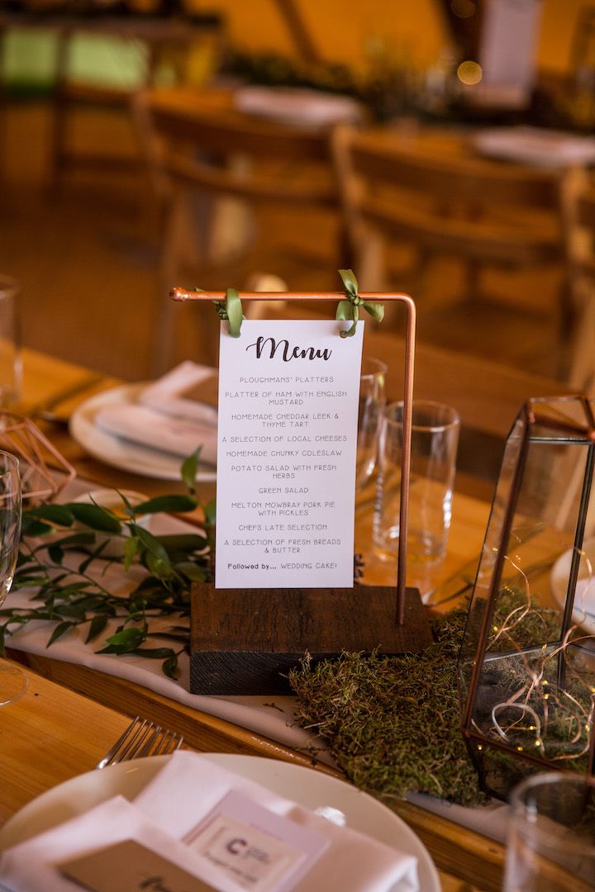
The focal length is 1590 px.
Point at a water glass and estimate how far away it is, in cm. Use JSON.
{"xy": [421, 482], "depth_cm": 133.2}
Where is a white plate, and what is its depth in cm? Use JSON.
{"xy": [125, 448], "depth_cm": 146.3}
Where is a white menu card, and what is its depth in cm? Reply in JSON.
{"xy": [287, 456], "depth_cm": 108.8}
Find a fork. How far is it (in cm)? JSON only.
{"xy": [142, 742], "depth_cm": 103.5}
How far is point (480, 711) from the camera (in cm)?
102.7
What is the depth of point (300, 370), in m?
1.072
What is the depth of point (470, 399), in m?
1.683
